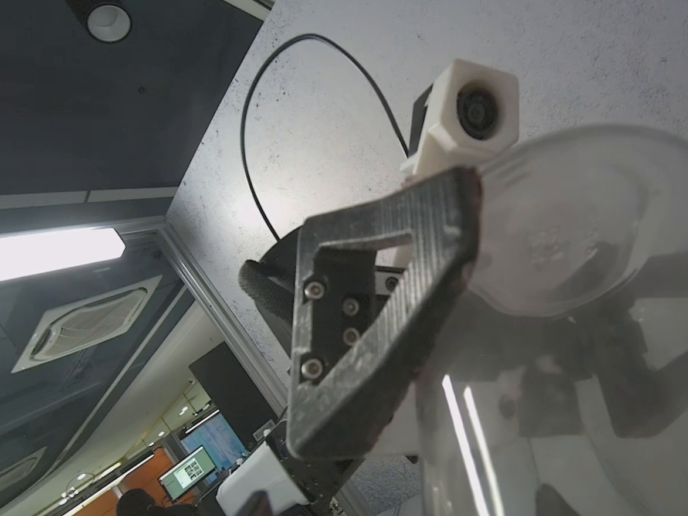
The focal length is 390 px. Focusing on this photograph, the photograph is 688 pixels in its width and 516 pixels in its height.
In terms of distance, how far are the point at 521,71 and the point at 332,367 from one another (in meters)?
0.499

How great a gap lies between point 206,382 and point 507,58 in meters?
0.793

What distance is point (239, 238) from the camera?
75.5cm

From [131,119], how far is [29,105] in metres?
0.347

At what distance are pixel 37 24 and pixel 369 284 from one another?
78.34 inches

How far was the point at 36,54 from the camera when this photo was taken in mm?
1662

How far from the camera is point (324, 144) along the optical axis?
0.630 metres

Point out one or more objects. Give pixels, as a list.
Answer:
- jar [639,261]

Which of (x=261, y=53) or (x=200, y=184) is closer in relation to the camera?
(x=261, y=53)

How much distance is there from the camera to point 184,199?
2.638ft

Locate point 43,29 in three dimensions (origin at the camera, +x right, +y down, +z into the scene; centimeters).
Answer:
(-104.9, -75.8, 162.0)

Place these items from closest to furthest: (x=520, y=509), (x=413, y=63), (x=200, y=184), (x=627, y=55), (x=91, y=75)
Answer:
(x=520, y=509) < (x=627, y=55) < (x=413, y=63) < (x=200, y=184) < (x=91, y=75)

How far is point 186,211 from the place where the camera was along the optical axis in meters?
0.808

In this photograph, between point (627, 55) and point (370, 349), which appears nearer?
point (370, 349)

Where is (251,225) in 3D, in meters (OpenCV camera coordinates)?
(-0.155, -0.051, 0.733)

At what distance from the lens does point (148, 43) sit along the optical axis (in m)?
1.821

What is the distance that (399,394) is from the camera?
84 mm

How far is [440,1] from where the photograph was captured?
0.508 m
